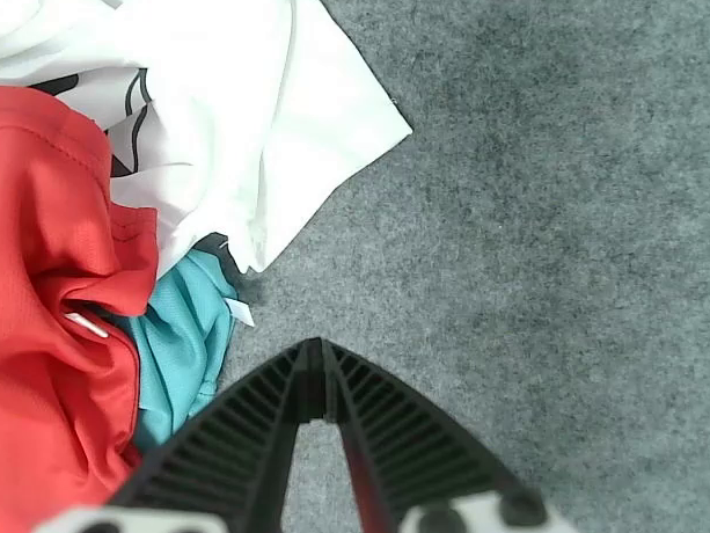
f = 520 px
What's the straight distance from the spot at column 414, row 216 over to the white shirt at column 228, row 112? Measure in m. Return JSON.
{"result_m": 0.083}
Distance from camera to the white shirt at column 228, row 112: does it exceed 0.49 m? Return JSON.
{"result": false}
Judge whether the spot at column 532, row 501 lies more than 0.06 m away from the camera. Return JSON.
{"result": true}
